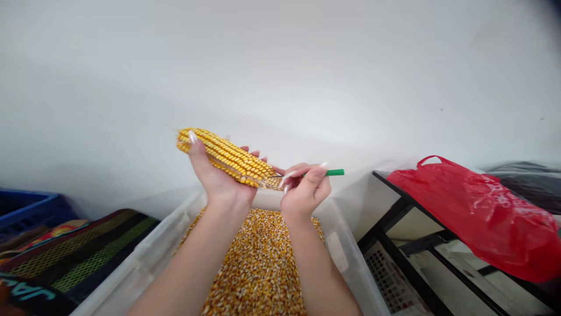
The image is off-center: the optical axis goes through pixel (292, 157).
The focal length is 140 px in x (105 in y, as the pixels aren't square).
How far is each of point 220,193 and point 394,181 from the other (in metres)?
0.405

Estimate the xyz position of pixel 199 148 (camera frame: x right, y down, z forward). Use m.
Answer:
(-0.114, -0.015, 0.170)

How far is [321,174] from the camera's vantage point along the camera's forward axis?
161 mm

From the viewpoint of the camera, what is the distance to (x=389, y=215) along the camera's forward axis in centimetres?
46.4

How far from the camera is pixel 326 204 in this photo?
581 millimetres

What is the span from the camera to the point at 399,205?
43.1cm

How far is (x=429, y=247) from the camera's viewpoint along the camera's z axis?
0.376 metres

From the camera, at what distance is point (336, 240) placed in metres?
0.449

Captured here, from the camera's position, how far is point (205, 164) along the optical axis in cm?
17.0

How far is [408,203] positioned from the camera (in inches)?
16.12

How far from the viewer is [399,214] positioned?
1.441ft

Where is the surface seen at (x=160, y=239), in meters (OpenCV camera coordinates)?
(-0.286, 0.233, 0.300)

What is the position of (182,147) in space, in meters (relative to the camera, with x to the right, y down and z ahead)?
(-0.149, -0.019, 0.187)
